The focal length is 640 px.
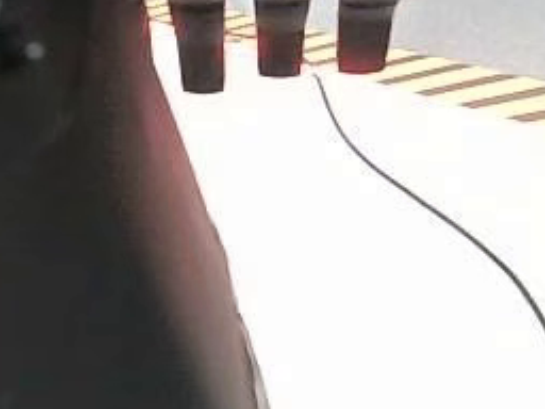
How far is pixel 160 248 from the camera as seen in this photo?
69 millimetres

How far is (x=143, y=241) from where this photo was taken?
6.6 cm

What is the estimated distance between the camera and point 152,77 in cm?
6.8

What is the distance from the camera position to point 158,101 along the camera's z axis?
68mm

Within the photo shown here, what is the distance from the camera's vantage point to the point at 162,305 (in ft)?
0.235

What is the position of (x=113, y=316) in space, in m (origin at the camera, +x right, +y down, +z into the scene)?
(-0.017, 0.012, 0.068)

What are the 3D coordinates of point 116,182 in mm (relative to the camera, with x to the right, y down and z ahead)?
(-15, -2, 62)

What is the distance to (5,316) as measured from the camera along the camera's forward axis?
0.202 feet

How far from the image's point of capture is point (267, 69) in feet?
0.533

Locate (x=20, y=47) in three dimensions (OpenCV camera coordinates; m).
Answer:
(-0.021, -0.013, 0.051)

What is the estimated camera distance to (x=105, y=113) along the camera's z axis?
0.059m

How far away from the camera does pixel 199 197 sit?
0.267ft
